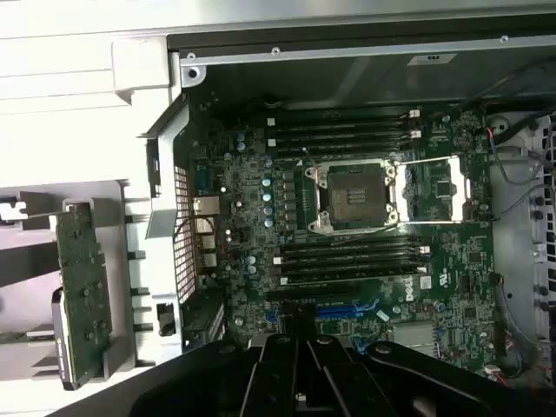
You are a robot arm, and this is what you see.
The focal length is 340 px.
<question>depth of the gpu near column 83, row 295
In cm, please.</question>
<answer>30.9 centimeters.</answer>
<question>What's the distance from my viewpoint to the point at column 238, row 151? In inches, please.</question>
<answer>13.8 inches.</answer>
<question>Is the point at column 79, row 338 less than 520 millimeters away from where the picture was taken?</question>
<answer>Yes.</answer>
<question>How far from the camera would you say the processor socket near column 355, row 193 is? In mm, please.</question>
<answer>352 millimeters.</answer>
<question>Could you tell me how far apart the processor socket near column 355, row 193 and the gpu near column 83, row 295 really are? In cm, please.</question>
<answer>27.7 centimeters.</answer>
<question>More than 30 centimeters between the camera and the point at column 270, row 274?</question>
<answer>Yes.</answer>
